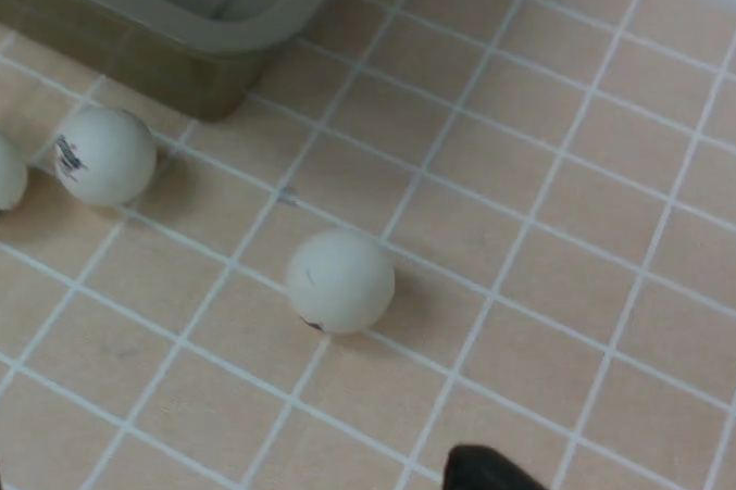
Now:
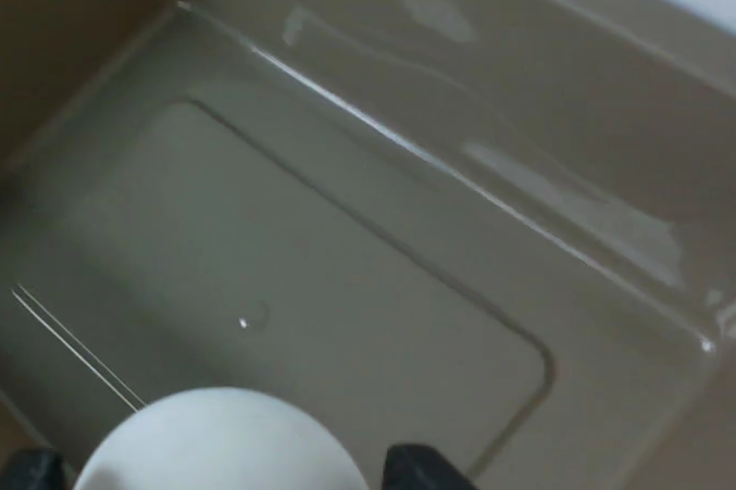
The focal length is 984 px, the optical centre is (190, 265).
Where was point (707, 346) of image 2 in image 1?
out of view
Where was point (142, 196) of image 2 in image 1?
out of view
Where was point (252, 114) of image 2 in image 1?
out of view
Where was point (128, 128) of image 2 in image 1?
out of view
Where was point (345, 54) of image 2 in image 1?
out of view
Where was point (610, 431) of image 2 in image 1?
out of view
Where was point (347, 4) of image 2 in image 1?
out of view
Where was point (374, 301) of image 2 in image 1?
out of view
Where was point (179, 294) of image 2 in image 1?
out of view
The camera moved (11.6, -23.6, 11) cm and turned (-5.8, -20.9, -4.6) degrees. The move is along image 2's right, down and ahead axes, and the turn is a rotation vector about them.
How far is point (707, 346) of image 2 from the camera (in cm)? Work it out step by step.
In image 1: out of view, so can't triangulate
Depth by eye ≈ 29.0 cm
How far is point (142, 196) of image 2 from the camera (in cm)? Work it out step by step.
In image 1: out of view, so can't triangulate
Depth by eye ≈ 36.4 cm
